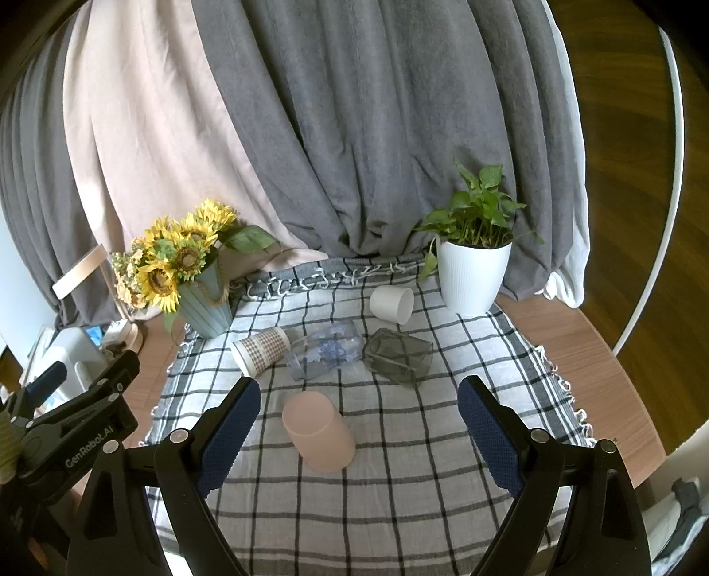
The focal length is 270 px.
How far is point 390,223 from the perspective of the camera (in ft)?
1.73

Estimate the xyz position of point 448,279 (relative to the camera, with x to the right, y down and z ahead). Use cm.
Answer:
(16.1, -4.3, 46.9)

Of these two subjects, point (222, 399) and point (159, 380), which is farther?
point (159, 380)

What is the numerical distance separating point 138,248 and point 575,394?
30.68 inches

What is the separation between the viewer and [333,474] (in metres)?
0.30

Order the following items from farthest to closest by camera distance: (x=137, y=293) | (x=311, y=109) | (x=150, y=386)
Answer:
(x=150, y=386) → (x=311, y=109) → (x=137, y=293)

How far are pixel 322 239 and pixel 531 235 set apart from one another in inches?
17.39

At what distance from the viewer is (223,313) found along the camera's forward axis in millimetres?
535

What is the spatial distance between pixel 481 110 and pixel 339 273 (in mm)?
455

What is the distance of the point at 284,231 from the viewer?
0.64m

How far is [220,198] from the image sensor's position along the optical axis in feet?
1.61

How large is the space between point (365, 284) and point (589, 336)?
50.3 cm

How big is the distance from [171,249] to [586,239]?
77.3 cm

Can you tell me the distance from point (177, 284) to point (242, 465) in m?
0.30

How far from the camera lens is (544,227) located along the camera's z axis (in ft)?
1.29

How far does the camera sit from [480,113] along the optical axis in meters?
0.35

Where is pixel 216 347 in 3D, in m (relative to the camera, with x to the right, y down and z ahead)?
(-0.294, 0.092, 0.508)

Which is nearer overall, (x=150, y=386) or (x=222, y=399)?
(x=222, y=399)

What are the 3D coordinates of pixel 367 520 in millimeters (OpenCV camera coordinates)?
(10, 252, 242)

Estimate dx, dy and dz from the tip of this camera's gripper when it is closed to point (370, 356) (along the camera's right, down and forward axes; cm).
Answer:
(1.6, 4.1, 26.3)

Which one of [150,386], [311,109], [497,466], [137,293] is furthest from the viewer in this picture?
[150,386]

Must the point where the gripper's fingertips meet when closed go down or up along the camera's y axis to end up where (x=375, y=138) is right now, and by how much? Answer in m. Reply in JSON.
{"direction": "up", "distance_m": 0.323}

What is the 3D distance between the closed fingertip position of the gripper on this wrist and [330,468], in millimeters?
242

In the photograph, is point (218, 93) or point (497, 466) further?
point (218, 93)

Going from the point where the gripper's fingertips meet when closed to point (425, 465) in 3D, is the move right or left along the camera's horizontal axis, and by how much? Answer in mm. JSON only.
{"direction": "right", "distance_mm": 83}

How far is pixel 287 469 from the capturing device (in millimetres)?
305

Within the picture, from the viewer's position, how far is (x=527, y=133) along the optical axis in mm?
323
